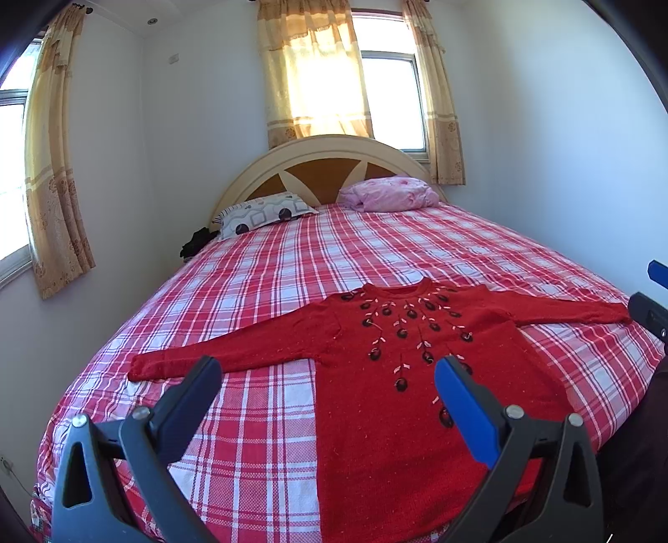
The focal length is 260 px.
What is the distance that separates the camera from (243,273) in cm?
82.1

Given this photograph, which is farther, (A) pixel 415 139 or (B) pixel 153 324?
(A) pixel 415 139

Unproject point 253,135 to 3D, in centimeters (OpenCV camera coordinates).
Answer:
(-55.6, -113.7, 165.6)

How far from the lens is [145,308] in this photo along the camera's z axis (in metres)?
0.67

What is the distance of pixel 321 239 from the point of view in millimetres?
1057

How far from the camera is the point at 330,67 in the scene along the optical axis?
4.613ft

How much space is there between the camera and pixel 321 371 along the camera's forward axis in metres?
0.39

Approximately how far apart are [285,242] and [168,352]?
0.74m

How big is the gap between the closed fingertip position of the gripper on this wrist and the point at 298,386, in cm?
27.0

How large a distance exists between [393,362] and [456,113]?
2.19 meters

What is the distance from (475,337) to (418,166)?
5.824 feet

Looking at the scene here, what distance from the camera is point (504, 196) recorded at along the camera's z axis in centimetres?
155.1

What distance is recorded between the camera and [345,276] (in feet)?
2.28

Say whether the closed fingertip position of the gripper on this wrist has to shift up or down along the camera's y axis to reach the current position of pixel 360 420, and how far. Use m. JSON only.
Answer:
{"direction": "down", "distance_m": 0.139}

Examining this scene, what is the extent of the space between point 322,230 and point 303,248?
0.816 feet

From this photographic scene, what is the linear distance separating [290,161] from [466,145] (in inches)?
57.89

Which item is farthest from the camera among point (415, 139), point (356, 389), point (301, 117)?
point (415, 139)

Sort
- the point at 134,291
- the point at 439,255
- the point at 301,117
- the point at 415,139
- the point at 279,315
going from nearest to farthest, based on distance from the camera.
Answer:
the point at 279,315
the point at 439,255
the point at 134,291
the point at 301,117
the point at 415,139

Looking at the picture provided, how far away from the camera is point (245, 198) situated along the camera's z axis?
1.81 meters

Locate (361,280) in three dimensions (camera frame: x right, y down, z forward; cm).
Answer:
(9.3, -1.2, 66.9)

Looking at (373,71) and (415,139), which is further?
(415,139)

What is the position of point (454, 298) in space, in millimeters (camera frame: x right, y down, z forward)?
(281, 31, 510)

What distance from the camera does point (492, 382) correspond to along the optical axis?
289 millimetres

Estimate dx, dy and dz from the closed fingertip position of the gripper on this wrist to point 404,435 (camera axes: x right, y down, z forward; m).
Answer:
(0.095, 0.148, 0.130)

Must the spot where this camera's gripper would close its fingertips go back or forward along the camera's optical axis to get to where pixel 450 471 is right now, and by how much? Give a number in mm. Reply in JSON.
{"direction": "forward", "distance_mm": 70}

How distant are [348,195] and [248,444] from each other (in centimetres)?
157.3

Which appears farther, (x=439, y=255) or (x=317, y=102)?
(x=317, y=102)
